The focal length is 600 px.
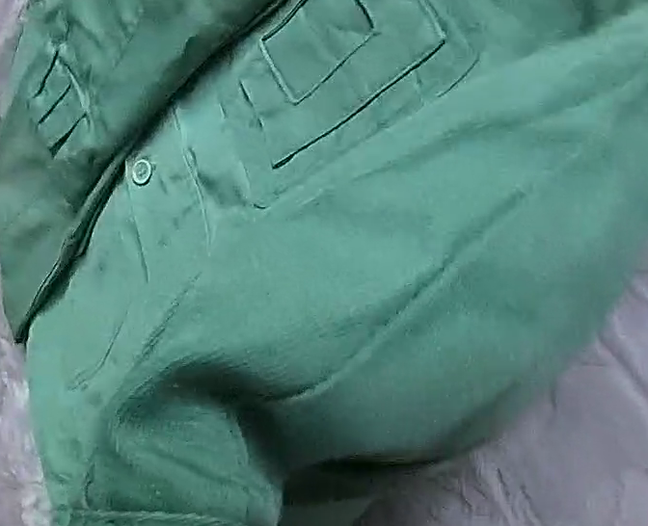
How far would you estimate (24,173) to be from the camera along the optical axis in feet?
1.57

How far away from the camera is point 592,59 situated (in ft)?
0.40

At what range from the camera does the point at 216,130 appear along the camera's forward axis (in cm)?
30.3

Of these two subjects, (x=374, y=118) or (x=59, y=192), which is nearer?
(x=374, y=118)

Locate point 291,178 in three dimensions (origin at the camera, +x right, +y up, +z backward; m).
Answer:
(-0.013, 0.036, -0.253)

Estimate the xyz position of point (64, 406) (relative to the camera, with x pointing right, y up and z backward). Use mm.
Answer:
(-190, -104, -398)

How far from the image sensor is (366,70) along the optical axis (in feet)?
0.76

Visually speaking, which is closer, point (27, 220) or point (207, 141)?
point (207, 141)

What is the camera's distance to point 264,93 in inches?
10.95

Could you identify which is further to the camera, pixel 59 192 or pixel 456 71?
pixel 59 192

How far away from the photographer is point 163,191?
0.33 m

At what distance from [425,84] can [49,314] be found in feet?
1.18

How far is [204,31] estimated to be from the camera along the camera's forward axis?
292 mm

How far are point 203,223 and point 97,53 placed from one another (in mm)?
176

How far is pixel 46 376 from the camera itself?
0.43 metres

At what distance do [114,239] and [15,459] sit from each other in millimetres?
299

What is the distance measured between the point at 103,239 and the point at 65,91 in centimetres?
12.9

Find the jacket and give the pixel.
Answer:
(358, 175)
